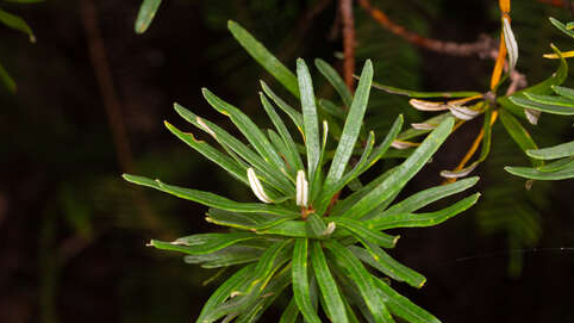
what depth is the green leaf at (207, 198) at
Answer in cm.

18.4

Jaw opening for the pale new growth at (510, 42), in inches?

0.1

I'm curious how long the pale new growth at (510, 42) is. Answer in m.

0.012

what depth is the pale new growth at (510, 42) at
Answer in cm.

19.3

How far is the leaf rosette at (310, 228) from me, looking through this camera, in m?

0.187

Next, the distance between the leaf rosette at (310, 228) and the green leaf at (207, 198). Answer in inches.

1.0

